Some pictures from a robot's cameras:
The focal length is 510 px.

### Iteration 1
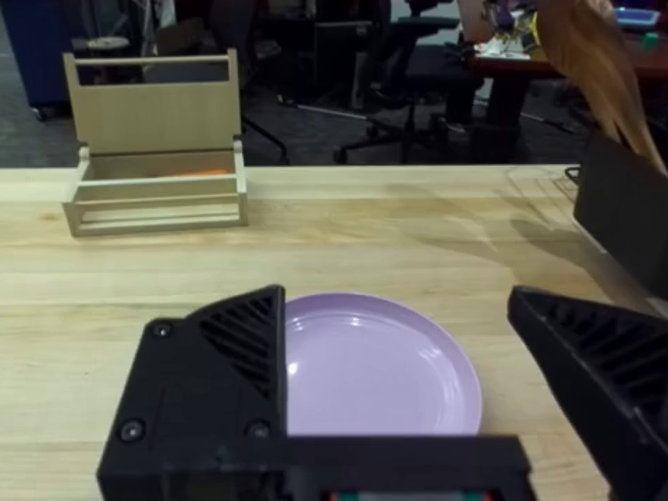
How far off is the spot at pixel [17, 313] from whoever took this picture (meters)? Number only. 0.39
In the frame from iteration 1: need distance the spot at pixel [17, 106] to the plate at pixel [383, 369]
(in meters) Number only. 3.11

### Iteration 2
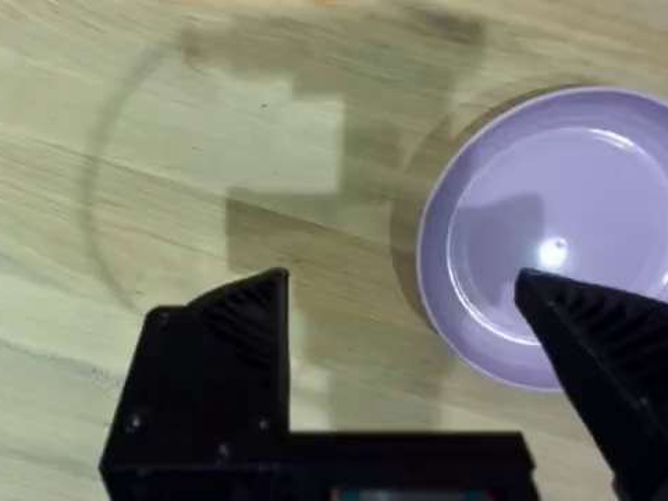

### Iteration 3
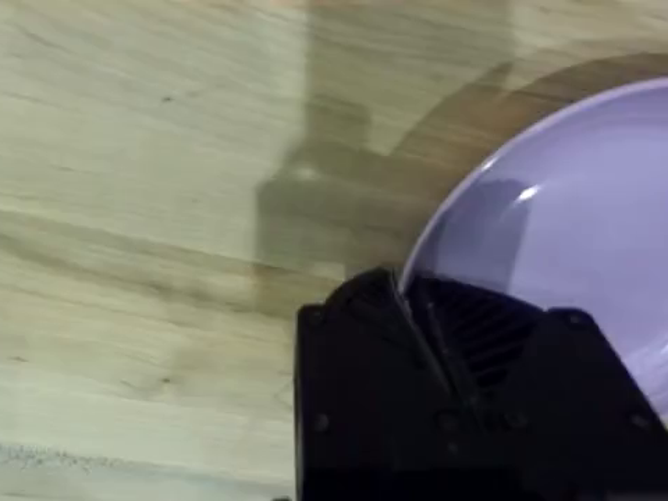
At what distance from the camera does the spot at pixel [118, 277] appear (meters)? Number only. 0.21
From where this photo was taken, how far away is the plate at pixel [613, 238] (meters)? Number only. 0.21

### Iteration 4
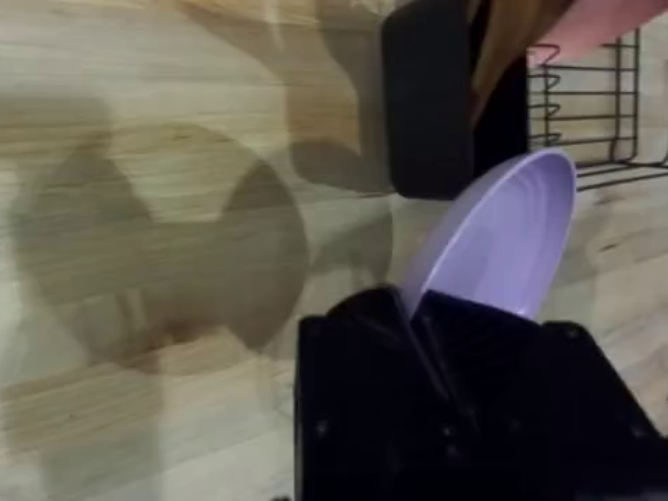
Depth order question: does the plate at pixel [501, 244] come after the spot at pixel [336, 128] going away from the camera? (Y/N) N

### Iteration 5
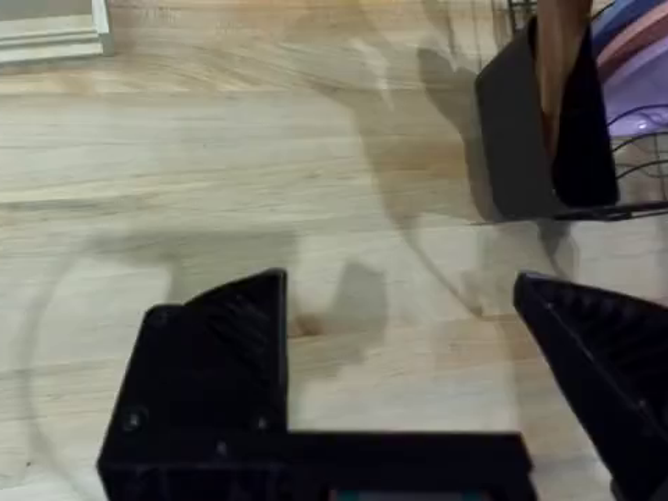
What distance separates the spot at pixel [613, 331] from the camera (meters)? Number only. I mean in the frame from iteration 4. 0.74
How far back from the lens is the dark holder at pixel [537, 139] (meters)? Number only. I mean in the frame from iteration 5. 0.41
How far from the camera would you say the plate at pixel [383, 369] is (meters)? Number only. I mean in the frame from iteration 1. 0.37
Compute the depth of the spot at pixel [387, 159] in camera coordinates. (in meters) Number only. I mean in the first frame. 2.51
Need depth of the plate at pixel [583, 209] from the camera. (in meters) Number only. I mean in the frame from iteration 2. 0.31
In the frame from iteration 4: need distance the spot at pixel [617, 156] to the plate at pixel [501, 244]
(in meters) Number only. 0.53
